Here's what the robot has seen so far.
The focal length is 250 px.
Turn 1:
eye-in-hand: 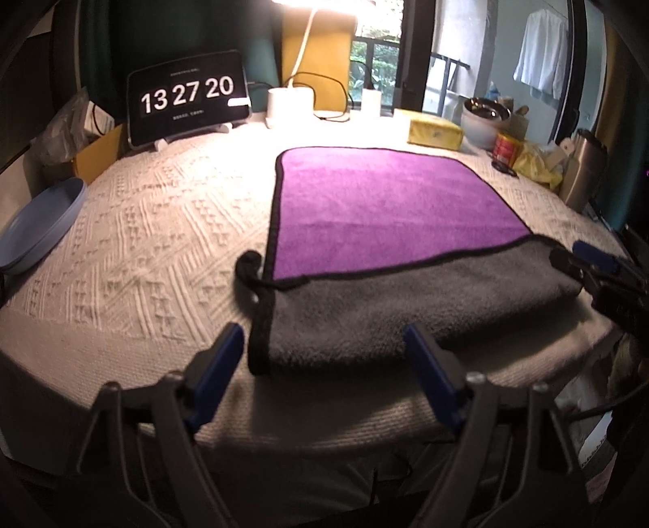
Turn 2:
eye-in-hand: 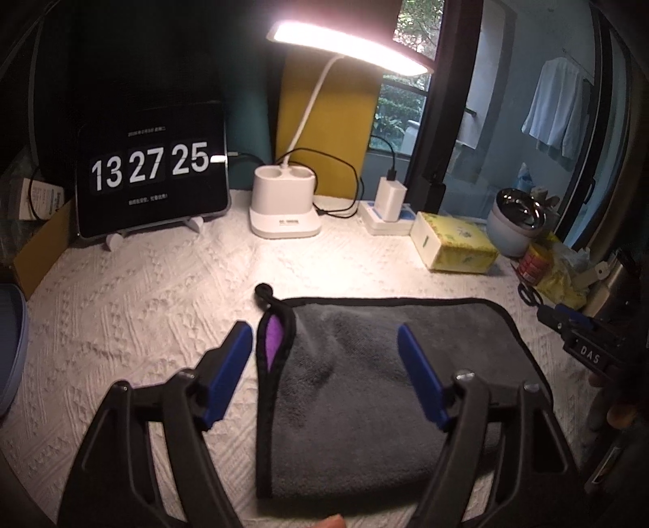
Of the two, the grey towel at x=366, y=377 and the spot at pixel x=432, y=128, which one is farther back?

Farther: the spot at pixel x=432, y=128

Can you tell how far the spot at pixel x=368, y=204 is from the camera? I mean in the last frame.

About 412 millimetres.

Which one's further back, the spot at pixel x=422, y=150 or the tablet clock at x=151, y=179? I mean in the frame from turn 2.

That's the spot at pixel x=422, y=150.

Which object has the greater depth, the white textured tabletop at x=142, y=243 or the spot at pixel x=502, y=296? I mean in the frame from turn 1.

The more distant is the white textured tabletop at x=142, y=243.

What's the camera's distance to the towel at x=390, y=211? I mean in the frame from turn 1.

About 221 millimetres.

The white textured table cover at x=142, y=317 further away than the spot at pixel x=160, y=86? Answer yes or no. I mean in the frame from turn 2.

no

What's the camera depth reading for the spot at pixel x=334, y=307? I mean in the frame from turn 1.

It's 136 millimetres away.

